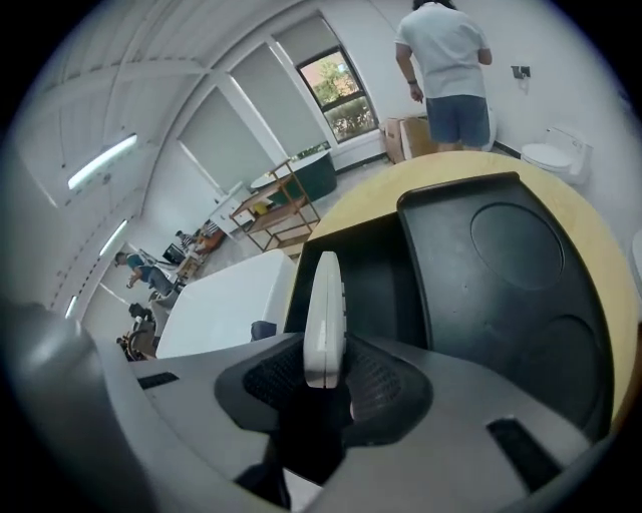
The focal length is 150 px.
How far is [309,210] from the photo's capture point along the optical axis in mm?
2161

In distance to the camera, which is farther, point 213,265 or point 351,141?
point 213,265

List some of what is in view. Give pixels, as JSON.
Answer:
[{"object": "white remote control", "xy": [324, 310]}, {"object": "container", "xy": [501, 300]}]

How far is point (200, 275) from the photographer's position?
11.303 ft

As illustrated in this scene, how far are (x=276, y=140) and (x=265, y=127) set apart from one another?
315 mm

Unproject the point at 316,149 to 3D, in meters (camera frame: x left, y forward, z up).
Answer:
(0.154, 2.502, 2.069)

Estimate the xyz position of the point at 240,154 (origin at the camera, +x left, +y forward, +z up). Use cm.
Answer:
(176.1, 256.9, 218.9)

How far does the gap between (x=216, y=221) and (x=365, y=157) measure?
365.4 centimetres

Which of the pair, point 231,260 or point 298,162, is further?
point 231,260

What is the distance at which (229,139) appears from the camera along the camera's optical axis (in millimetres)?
2297

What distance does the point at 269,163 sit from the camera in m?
2.744

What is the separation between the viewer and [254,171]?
9.470ft

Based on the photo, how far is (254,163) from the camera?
8.996ft

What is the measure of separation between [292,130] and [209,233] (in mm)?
3391

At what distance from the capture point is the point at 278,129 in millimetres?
2227

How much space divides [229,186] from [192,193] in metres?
1.312

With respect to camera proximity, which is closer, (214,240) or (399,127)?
(399,127)

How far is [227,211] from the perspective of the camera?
9.995 feet
